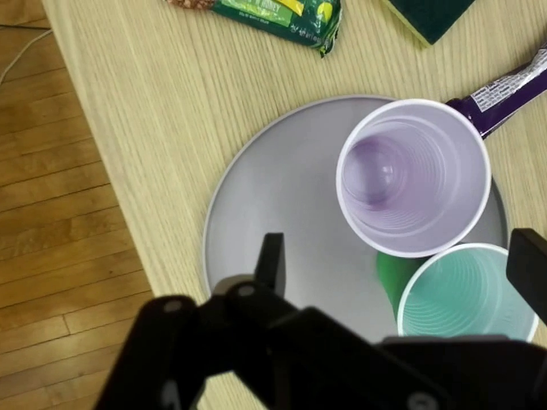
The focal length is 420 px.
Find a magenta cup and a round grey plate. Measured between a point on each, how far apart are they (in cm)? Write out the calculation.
Magenta cup: at (412, 172), depth ≈ 34.4 cm
Round grey plate: at (276, 191), depth ≈ 35.6 cm
Gap across the image ≈ 11.5 cm
Depth gap = 35.6 − 34.4 = 1.2 cm
Straight-line distance = √(gap across the image² + depth gap²) = √(11.5² + 1.2²) = 11.6 cm
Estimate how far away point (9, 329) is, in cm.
109.7
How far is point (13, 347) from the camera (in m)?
1.106
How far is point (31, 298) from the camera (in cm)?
109.0
